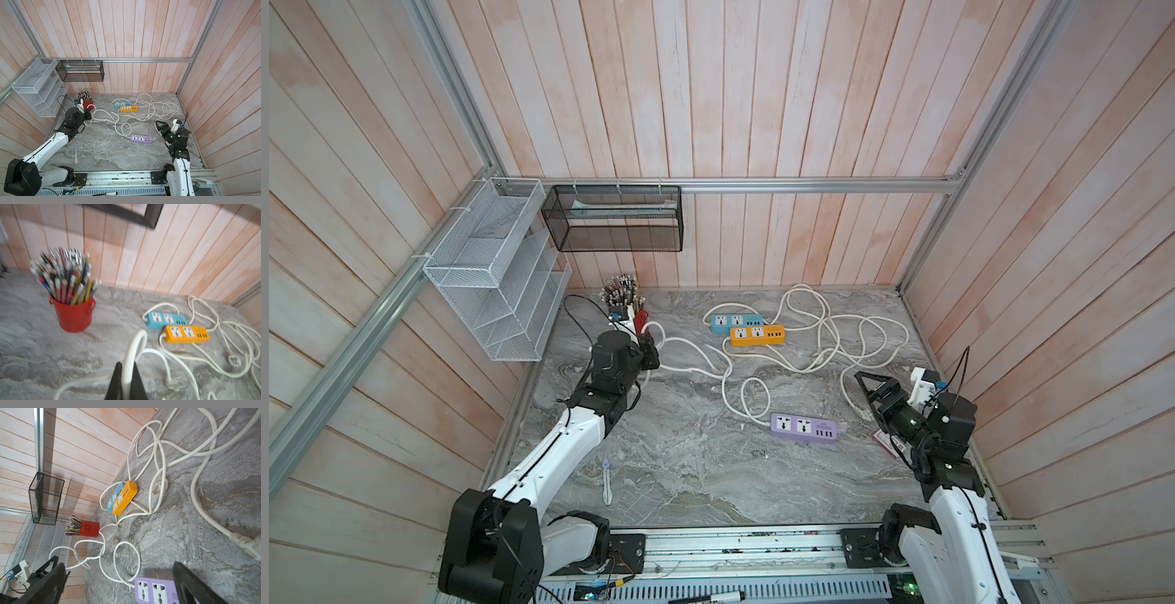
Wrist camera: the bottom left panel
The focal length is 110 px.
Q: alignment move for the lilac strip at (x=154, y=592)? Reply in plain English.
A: Needs 69 millimeters right and 166 millimeters down to point at the lilac strip at (x=154, y=592).
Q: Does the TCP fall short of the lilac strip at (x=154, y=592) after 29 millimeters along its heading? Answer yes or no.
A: yes
